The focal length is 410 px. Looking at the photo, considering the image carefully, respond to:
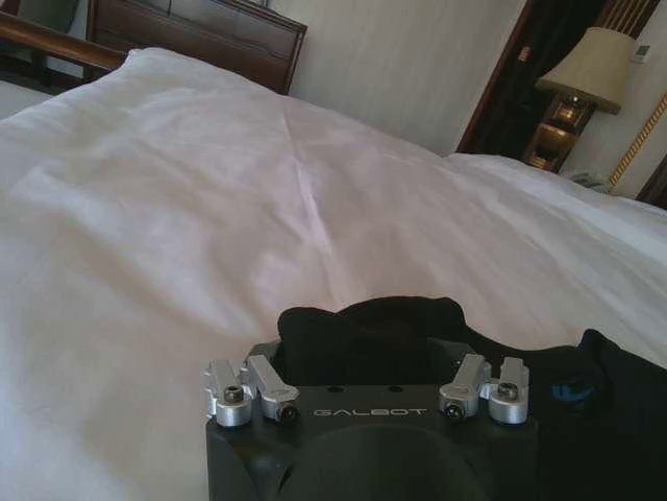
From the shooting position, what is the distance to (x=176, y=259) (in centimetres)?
24.7

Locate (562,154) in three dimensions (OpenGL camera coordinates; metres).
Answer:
(1.244, 0.557, -2.248)

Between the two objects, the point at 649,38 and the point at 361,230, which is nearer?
the point at 361,230

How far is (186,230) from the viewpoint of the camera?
0.28 meters

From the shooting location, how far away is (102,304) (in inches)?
7.75

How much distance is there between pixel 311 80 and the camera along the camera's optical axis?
3.03m

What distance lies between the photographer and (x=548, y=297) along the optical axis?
0.43 meters

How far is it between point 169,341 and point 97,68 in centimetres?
118.0

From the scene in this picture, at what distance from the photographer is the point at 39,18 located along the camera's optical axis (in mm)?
2126

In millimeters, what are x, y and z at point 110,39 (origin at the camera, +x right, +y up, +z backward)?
(-1240, 1197, -2248)

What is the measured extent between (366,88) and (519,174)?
2149 mm

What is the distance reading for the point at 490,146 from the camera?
11.156ft

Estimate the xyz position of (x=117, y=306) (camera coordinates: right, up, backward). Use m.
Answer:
(-0.106, -0.024, -0.199)

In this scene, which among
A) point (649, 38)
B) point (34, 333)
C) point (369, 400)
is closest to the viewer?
point (369, 400)

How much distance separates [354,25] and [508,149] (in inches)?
61.79

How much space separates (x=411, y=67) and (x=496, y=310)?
10.409ft

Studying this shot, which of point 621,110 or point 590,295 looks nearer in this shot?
point 590,295

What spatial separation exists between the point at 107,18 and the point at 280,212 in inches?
99.29

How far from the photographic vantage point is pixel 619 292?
1.756 ft

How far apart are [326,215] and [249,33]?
2.41m

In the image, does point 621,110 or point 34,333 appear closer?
point 34,333

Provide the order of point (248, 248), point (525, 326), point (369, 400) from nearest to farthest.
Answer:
1. point (369, 400)
2. point (248, 248)
3. point (525, 326)

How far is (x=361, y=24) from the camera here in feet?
9.57
